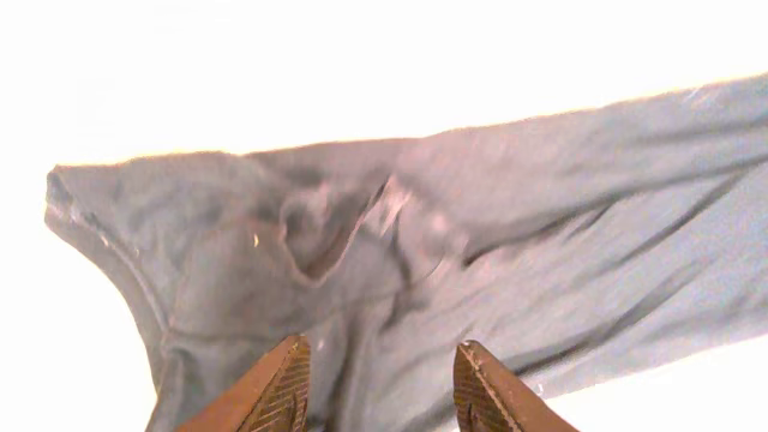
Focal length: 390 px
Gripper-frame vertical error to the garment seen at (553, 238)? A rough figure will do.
The gripper's vertical error to the garment seen at (553, 238), expressed in its own frame, is 2 inches down.
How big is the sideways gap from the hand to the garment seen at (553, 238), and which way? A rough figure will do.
Compared with the fingertips, the garment seen at (553, 238) sits off to the side by 4 inches to the right.
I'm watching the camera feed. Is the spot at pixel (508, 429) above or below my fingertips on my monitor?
The spot at pixel (508, 429) appears below the fingertips in the photo.
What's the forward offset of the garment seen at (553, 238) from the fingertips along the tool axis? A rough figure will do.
The gripper's remaining advance to be level with the garment seen at (553, 238) is 6 inches.
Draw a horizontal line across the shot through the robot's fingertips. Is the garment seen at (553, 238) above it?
Yes.
